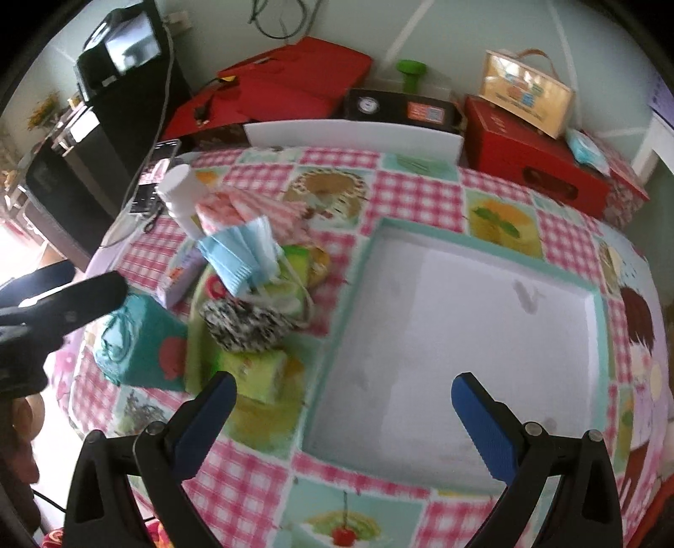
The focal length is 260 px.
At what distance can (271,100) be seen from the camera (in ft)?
1.178

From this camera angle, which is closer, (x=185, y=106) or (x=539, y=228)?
(x=539, y=228)

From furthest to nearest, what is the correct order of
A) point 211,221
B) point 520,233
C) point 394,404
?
point 520,233, point 211,221, point 394,404

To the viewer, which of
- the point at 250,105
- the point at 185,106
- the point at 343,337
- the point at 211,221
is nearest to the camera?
the point at 343,337

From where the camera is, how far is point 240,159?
38.5 centimetres

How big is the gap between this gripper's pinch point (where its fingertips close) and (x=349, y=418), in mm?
93

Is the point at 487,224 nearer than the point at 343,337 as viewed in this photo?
No

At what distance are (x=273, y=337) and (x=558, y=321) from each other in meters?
0.295

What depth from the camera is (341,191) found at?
32.1 cm

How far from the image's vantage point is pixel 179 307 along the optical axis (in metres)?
0.264

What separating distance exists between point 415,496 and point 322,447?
91 millimetres

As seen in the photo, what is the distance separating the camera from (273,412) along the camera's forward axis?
0.207 metres

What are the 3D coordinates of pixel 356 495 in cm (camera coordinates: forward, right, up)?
(16.8, 1.2, -16.3)

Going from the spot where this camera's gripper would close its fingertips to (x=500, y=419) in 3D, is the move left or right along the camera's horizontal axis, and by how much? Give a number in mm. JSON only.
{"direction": "right", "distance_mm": 52}

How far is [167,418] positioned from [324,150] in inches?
16.89

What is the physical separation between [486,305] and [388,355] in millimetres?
113

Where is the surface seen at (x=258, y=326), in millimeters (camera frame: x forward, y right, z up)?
(180, -60, -21)

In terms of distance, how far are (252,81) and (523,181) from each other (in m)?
0.533

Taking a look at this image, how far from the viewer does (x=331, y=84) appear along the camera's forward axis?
34.5 cm

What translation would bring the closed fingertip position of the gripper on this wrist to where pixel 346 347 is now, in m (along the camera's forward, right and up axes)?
(0.094, 0.003, -0.007)

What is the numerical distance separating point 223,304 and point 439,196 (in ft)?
0.934

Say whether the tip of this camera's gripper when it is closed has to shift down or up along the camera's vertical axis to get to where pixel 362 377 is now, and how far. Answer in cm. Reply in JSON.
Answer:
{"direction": "down", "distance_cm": 3.1}

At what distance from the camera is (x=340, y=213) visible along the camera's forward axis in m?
0.304

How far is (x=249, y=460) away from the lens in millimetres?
187

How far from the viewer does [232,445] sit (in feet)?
0.638

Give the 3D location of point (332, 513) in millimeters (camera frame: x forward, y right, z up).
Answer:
(160, -8, -180)
